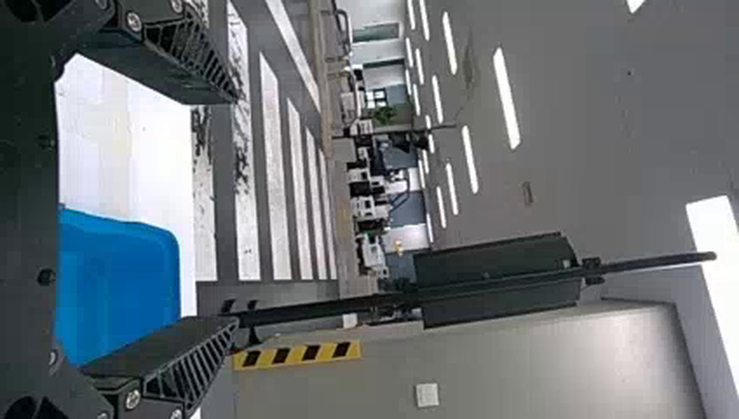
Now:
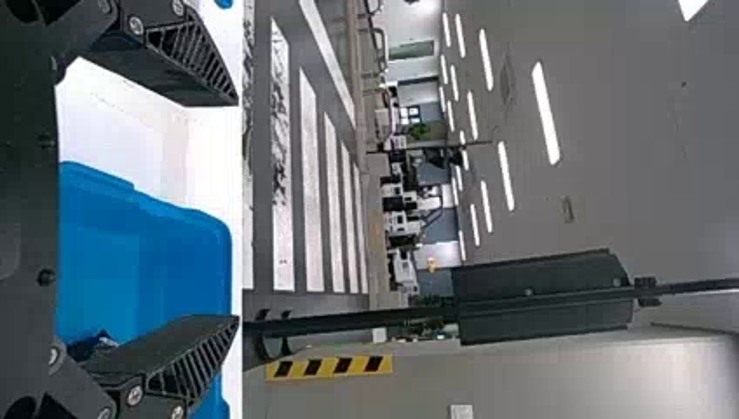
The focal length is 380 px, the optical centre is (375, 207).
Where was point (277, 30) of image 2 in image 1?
[234, 12]
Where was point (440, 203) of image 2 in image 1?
[407, 187]
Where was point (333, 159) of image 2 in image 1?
[298, 145]
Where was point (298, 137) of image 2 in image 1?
[260, 124]
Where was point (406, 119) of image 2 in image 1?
[373, 103]
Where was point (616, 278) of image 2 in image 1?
[565, 259]
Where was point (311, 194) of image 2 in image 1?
[275, 182]
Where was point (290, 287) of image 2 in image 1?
[256, 276]
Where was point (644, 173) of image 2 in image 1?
[595, 157]
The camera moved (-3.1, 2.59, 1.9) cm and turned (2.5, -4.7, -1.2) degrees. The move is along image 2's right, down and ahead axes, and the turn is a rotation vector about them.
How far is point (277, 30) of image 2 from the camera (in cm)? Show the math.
Match in image 1: (234, 12)
Lens distortion: small
Without the rotation = (234, 12) rotated by (-2.5, 4.7, 1.2) degrees = (275, 35)
Disparity in y = 35 - 30 = 5 px, too small to triangulate
Depth: about 328.7 cm
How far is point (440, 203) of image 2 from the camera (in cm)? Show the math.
Match in image 1: (407, 187)
Lens distortion: small
Without the rotation = (407, 187) rotated by (-2.5, 4.7, 1.2) degrees = (439, 204)
Disparity in x = 439 - 440 = -1 px, too small to triangulate
Depth: about 835.7 cm
